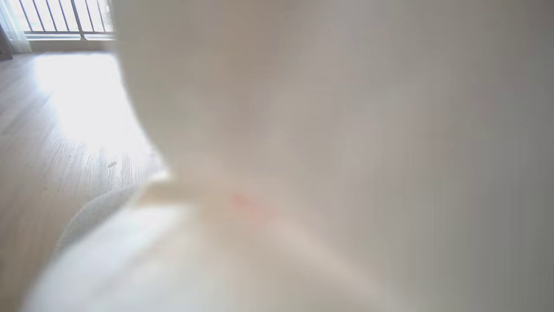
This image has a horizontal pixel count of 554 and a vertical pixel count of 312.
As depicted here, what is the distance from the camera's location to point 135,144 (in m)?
0.88

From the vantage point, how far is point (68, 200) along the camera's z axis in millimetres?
633

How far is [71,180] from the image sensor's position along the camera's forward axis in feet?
2.29
